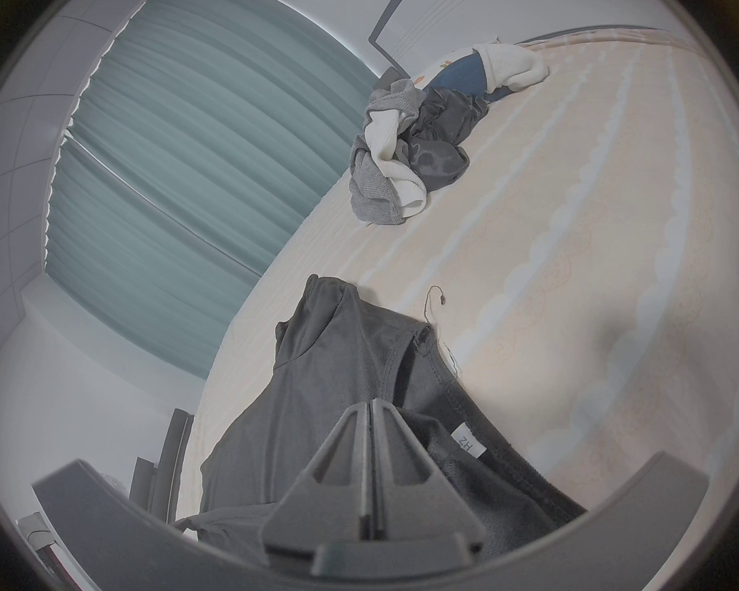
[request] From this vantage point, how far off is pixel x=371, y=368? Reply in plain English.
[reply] Pixel x=371, y=368 sits 0.164 meters from the camera.
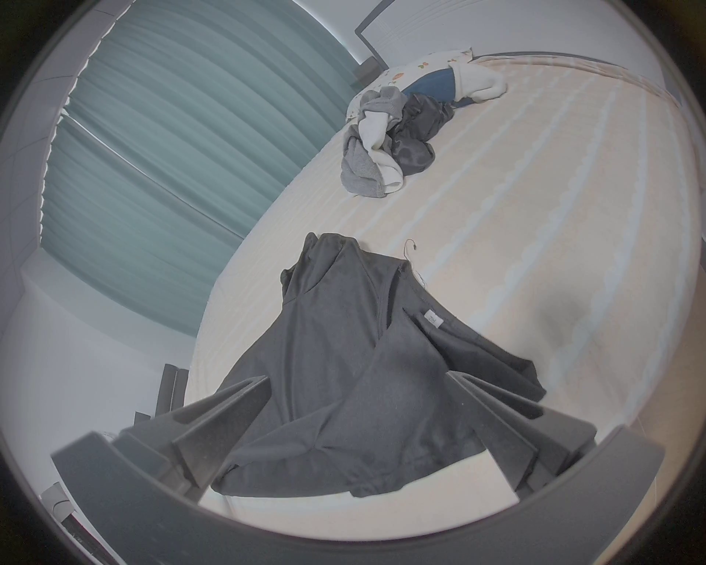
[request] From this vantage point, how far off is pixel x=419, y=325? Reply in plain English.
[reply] Pixel x=419, y=325 sits 0.181 meters from the camera.
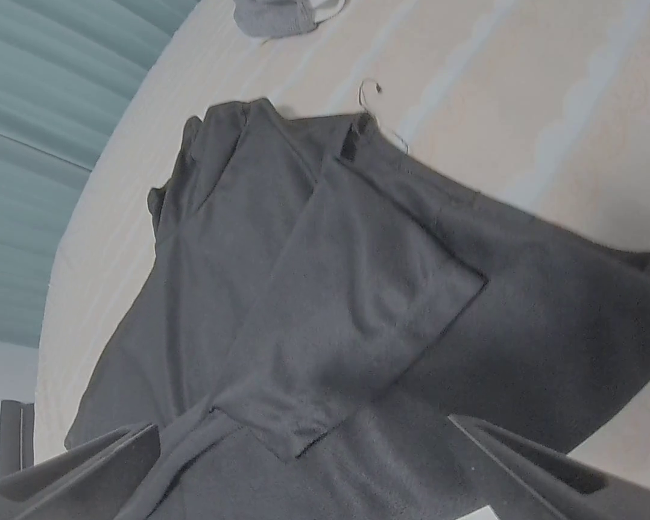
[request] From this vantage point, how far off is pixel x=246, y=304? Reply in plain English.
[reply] Pixel x=246, y=304 sits 0.204 meters from the camera.
